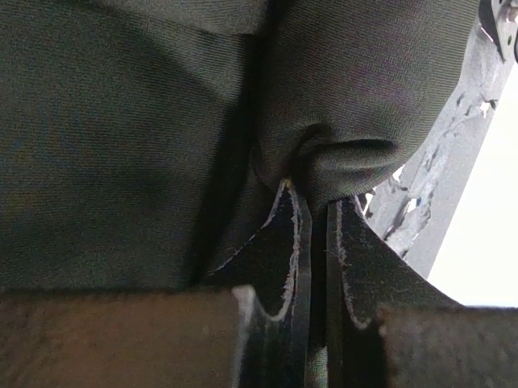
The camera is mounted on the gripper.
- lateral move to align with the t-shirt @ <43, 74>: Left: 5.2 centimeters.
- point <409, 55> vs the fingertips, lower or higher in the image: Higher.
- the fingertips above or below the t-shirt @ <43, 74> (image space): Below.
